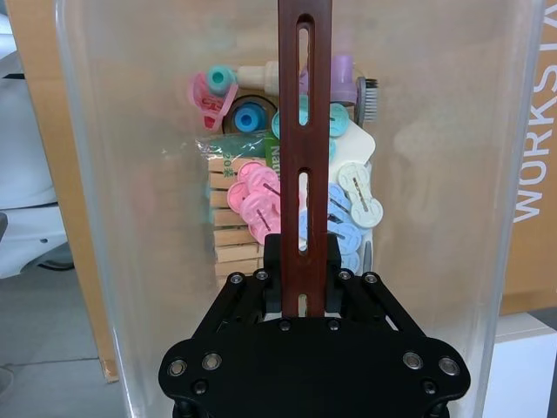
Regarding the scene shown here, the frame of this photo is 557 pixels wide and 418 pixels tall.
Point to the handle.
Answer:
(305, 113)

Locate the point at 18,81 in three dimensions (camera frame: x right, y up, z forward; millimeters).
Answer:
(-309, 153, 405)

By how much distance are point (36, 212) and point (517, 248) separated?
0.614 meters

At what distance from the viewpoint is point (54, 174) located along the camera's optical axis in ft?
1.033

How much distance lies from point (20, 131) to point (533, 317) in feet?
2.276

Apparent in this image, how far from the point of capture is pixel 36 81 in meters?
0.292

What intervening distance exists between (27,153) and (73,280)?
538mm

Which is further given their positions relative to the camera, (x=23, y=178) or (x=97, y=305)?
(x=23, y=178)

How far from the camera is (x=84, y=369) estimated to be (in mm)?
927

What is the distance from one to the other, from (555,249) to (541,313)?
0.090 m

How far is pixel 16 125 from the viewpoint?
1.352ft

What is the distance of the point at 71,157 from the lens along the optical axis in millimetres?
312

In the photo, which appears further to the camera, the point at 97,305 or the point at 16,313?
the point at 16,313

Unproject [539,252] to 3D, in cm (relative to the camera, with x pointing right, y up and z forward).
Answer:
(32.3, -5.2, 41.6)

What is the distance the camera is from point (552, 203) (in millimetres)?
399

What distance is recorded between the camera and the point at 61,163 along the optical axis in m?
0.313

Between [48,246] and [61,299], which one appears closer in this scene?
[48,246]

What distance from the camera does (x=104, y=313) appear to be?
0.354 meters
